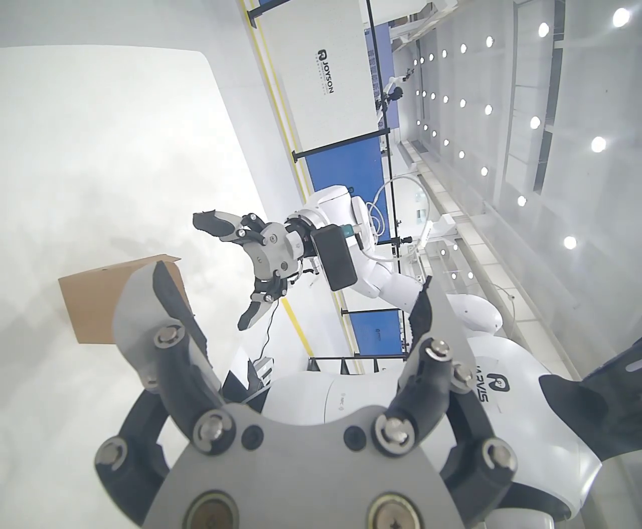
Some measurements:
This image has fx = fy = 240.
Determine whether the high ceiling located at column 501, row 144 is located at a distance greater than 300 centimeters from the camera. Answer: Yes
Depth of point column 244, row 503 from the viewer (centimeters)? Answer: Approx. 4.5 centimeters
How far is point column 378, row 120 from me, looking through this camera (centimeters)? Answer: Approx. 271.1 centimeters
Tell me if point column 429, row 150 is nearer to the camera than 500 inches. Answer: Yes
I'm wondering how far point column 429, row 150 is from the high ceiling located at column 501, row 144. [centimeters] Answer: Approx. 217.6 centimeters
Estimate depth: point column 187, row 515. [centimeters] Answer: Approx. 4.4 centimeters
